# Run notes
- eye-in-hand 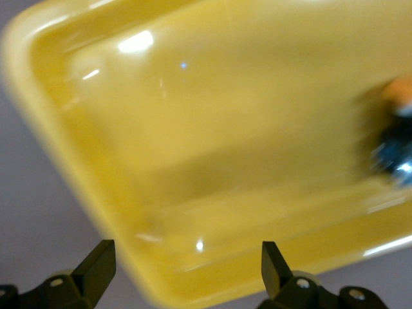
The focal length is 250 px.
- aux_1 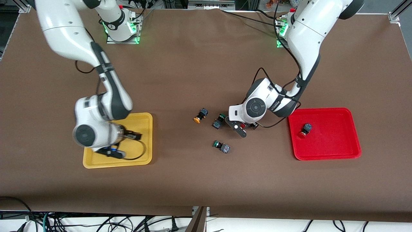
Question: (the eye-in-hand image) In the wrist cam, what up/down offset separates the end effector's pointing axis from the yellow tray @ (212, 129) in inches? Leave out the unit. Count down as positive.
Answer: -3.0

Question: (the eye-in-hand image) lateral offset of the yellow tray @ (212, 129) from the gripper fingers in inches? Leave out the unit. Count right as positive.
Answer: 0.6

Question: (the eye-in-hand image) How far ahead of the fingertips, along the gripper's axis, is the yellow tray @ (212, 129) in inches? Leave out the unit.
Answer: 1.7

